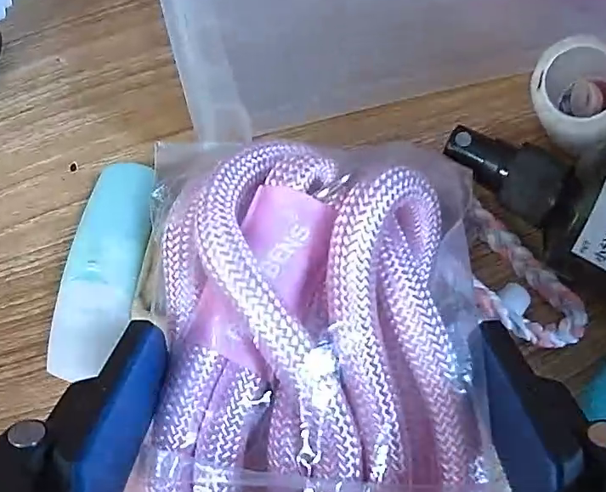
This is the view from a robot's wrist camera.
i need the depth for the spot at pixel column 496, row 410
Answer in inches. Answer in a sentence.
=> It's about 3.8 in away.
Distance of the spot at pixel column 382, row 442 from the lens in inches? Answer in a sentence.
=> The camera is 3.9 in from the spot at pixel column 382, row 442.
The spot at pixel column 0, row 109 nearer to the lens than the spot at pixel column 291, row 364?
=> no
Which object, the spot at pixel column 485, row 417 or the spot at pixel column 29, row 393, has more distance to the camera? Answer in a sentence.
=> The spot at pixel column 29, row 393 is more distant.
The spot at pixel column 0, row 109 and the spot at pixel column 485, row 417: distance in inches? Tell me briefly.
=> Estimated: 8.4 in.
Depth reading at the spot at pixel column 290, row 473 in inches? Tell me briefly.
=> Roughly 3.9 in from the viewpoint.
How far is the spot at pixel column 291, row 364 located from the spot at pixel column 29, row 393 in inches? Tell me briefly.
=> About 3.4 in.
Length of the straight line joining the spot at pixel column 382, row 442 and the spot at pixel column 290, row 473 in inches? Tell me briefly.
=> Best guess: 0.8 in.
